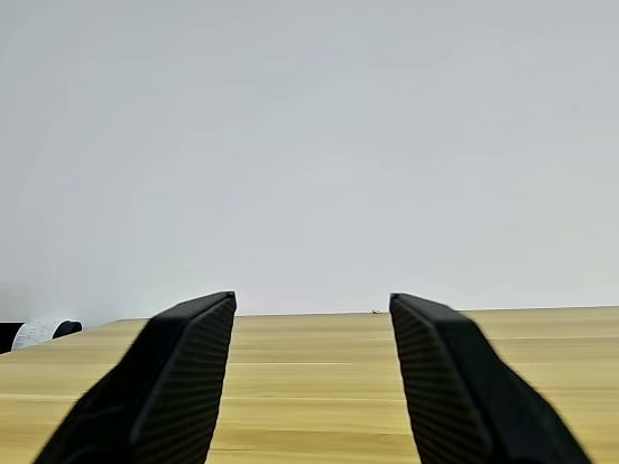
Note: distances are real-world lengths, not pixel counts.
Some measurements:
d(the point at (299,462), the point at (476,342)): 24.8 cm
the point at (214,382) to the point at (238,436) dist: 25.5 cm
distance camera to the point at (238,436): 28.6 cm
camera depth of the point at (380,455): 25.6 cm
the point at (183,328) camera distance: 6.6 cm
